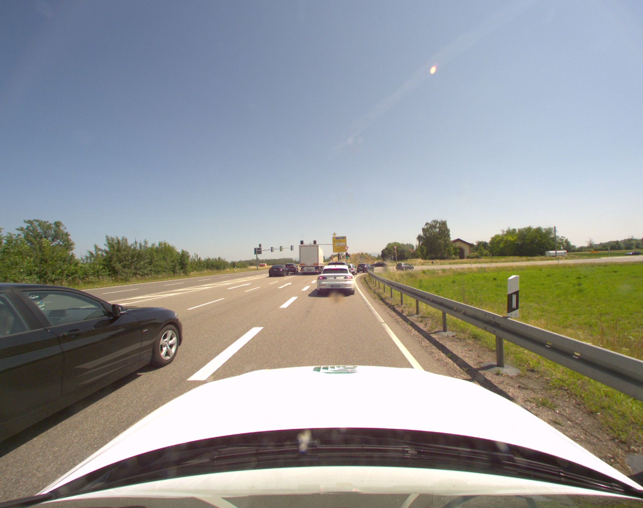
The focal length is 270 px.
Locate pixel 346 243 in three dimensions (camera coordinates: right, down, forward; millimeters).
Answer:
(4793, -2049, 52240)

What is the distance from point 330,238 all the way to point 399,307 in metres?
43.4

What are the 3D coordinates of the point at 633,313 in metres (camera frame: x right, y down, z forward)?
(17.34, 3.25, 14.33)

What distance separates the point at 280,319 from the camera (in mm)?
7414

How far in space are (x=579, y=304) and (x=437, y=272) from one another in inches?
1128

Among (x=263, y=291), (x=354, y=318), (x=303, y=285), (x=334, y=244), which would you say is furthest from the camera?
(x=334, y=244)

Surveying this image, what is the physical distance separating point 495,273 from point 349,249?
81.7 feet

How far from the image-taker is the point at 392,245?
46.5 m

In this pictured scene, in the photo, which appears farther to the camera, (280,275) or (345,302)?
(280,275)

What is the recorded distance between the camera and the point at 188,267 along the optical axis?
40.4m

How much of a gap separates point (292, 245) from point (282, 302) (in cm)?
6532

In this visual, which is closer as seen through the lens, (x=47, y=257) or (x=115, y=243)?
(x=47, y=257)

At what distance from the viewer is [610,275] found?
33271 mm

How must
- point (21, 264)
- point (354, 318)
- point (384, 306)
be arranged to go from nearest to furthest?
point (354, 318), point (384, 306), point (21, 264)

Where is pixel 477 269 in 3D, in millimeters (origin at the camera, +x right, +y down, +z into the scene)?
(28127, 2666, 47815)

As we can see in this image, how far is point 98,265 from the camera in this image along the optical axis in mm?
26646

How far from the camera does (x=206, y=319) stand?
776 cm

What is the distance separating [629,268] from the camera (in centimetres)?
4150

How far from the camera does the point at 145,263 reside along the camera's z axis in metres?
33.3

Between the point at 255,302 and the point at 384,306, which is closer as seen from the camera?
the point at 384,306

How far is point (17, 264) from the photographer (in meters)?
20.6

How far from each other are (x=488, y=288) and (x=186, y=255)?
3863 centimetres

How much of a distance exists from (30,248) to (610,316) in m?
39.5
